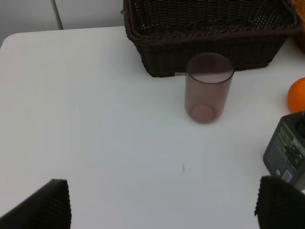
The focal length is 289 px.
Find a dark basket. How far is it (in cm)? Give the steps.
Location: (157, 52)
Edges: (128, 38), (287, 38)
Apparent size = 287 - 128 = 159 px
Actual size ~ 26.9 cm
Depth = focal length * actual size / apparent size = 289 * 26.9 / 159 = 48.9 cm
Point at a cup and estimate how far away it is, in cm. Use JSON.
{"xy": [208, 88], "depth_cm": 40.8}
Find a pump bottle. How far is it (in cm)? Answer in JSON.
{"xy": [288, 155], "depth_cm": 36.2}
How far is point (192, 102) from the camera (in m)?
0.452
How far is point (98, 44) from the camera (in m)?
0.635
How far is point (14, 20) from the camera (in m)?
0.686
